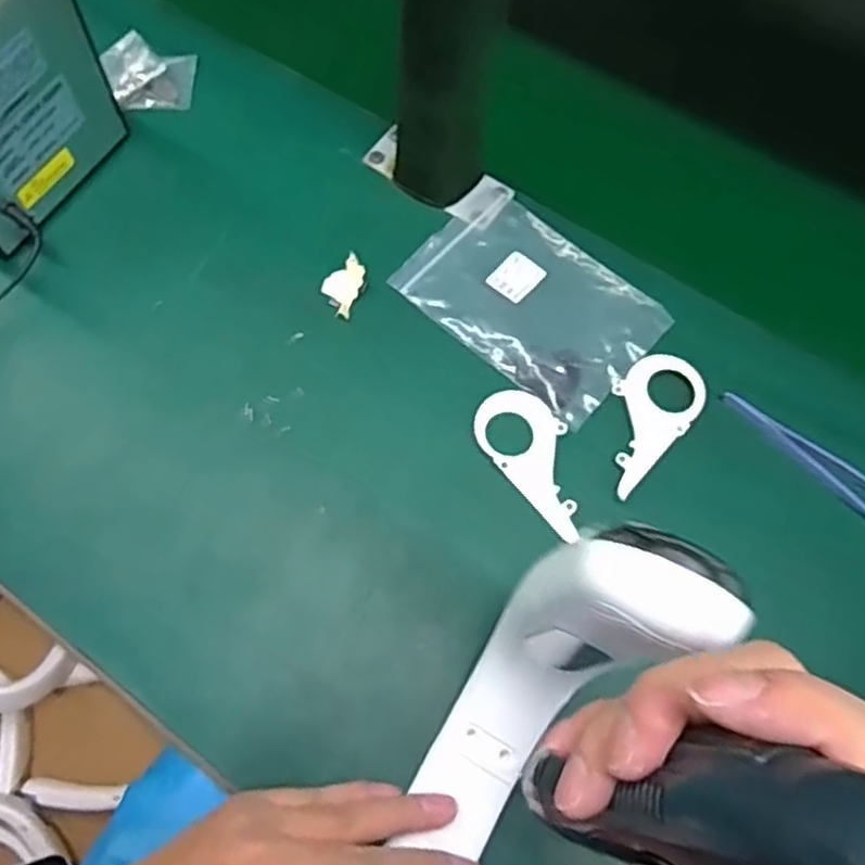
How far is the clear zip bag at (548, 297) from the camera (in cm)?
48.2
